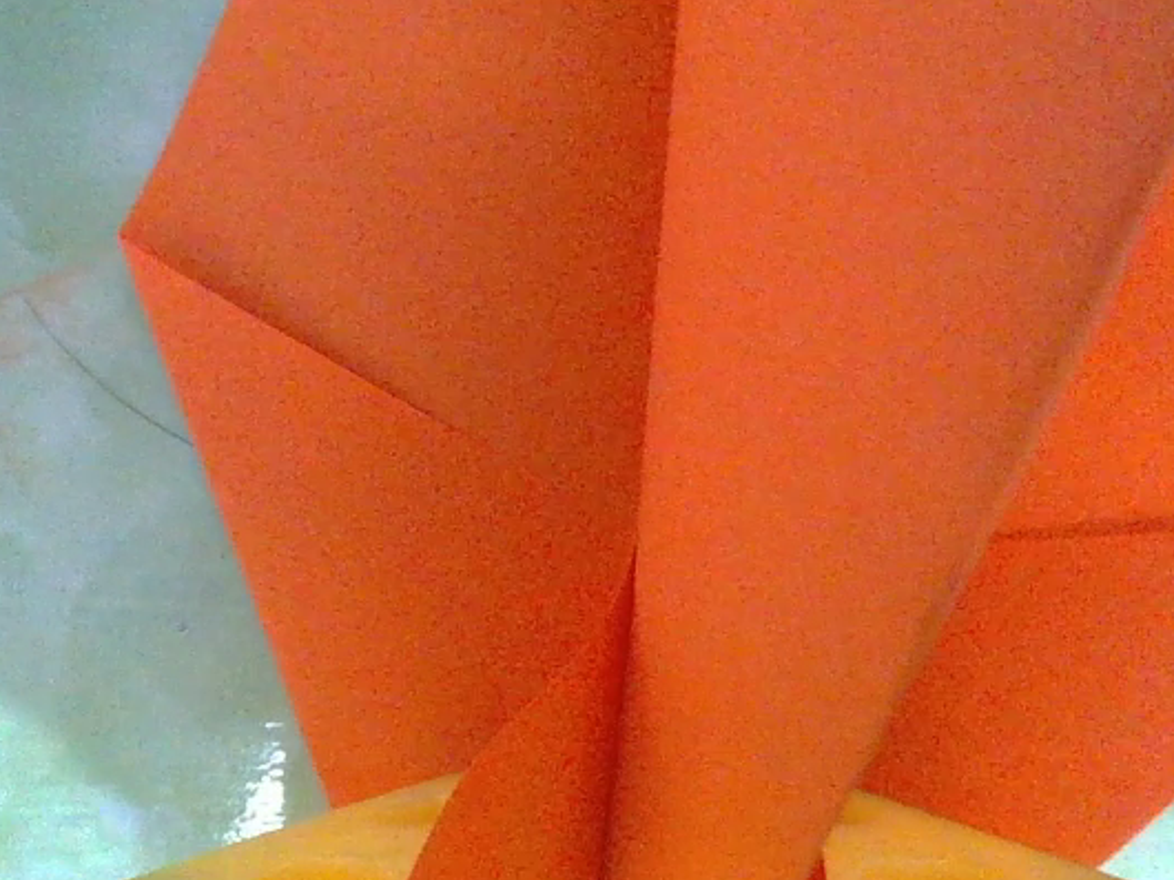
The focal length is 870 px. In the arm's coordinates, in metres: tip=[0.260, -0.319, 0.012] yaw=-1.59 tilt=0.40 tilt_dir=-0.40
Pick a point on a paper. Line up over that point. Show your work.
Paper: at (404, 227)
Where the gripper would land: (623, 759)
Gap right in the image ≈ -0.022 m
Gap up in the image ≈ 0.056 m
Image right, in the arm's axes = (cos(yaw), sin(yaw)) = (cos(-1.59), sin(-1.59)) = (-0.019, -1.000)
Image up, in the arm's axes = (-sin(yaw), cos(yaw)) = (1.000, -0.019)
Move = gap right * image right + gap up * image up = -0.022 * (-0.019, -1.000) + 0.056 * (1.000, -0.019) = (0.056, 0.021) m
New position = tip + move = (0.260, -0.319) + (0.056, 0.021) = (0.316, -0.298) m
Distance to move = sqrt(0.056^2 + 0.021^2) = 0.060 m
Lined up to begin with (within 0.02 m)? 0.060 >= 0.02, so no
